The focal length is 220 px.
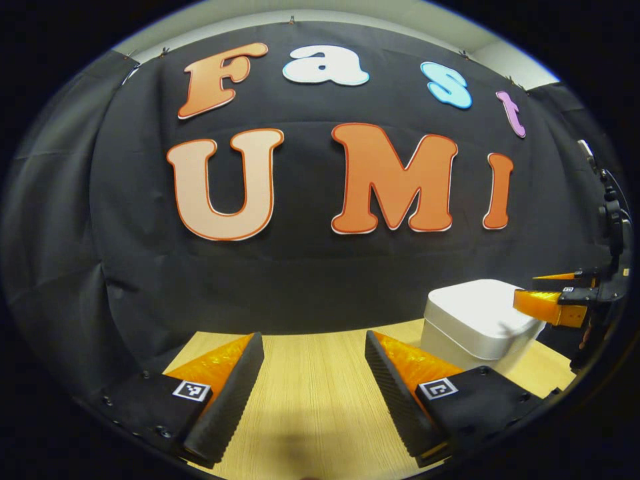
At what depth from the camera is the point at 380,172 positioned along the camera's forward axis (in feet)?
1.45

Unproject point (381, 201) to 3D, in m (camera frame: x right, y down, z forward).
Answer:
(0.136, -0.099, 0.455)

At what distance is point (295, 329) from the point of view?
1.739ft

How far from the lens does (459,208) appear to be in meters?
0.49

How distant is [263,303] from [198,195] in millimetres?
330

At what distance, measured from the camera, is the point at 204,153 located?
37.9 centimetres

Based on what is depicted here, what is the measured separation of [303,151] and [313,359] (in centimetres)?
57.8

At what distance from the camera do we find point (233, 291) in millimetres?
476

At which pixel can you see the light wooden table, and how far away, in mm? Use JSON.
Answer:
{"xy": [314, 400], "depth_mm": 349}

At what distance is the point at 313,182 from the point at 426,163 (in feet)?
0.96

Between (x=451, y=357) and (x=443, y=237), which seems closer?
(x=451, y=357)

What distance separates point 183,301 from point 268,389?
33.2cm

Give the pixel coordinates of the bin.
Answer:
[474, 320]

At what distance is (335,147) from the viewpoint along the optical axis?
420 mm

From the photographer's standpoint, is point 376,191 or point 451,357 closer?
point 451,357

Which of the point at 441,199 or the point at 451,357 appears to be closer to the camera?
the point at 451,357

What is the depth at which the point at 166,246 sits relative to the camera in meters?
0.42

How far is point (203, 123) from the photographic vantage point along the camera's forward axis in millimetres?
361

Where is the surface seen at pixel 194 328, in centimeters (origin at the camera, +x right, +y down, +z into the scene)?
(-35.2, 28.1, 47.7)
